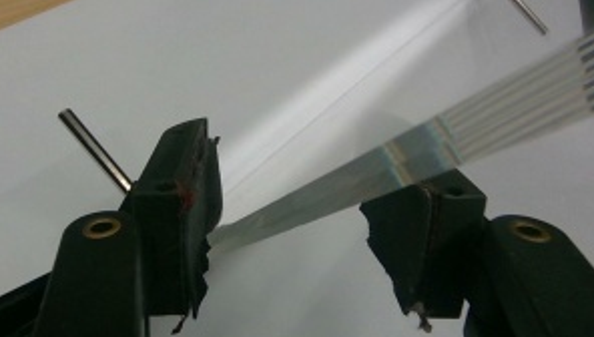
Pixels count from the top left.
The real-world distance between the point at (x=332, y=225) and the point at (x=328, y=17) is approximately 0.162 m.
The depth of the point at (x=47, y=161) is 0.191 m.
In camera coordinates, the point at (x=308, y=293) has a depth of 0.174 m.
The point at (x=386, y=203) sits 0.092 m from the camera.
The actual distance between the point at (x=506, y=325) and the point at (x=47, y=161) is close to 0.194 m.
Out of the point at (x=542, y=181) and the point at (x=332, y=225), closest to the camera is the point at (x=332, y=225).
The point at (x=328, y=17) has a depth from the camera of 0.294 m.
